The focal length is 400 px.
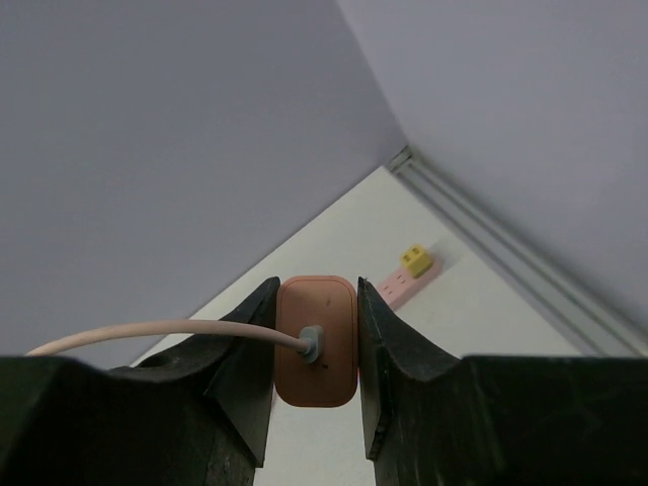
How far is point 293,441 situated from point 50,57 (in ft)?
2.183

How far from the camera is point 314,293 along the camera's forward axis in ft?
0.431

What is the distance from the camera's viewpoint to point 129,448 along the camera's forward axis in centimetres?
5.0

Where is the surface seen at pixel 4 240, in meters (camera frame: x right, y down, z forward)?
(-0.547, -0.001, 0.657)

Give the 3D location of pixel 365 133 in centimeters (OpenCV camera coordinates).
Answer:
(6.8, -22.3, 82.1)

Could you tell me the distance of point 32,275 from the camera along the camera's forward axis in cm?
71.2

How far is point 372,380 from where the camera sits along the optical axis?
0.324ft

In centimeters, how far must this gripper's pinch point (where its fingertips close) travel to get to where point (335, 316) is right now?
2.2

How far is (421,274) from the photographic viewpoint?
647mm

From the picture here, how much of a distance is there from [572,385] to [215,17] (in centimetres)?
69.2

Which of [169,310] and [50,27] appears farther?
[169,310]

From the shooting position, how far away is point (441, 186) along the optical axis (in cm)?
78.3

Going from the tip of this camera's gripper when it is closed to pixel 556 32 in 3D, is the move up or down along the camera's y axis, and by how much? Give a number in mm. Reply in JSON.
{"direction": "up", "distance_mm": 188}

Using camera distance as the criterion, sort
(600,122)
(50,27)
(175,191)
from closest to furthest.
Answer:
(600,122) → (50,27) → (175,191)

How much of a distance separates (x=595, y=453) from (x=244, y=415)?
0.082 metres

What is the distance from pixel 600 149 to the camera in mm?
364

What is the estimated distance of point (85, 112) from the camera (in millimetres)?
598

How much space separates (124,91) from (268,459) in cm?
61.8

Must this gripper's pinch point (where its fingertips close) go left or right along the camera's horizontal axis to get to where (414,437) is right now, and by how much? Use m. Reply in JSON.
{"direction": "right", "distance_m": 0.017}

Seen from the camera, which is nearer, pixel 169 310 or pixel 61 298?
pixel 61 298

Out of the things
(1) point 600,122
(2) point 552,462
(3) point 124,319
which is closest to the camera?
(2) point 552,462

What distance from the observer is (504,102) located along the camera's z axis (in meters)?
0.450

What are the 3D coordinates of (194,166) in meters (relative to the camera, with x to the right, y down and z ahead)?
(-0.248, -0.135, 0.718)

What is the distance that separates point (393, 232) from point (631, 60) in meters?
0.504

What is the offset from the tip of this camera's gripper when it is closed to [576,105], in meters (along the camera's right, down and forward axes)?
(0.226, -0.140, 0.205)

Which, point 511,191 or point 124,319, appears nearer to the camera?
point 511,191

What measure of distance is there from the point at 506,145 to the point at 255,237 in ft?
1.768
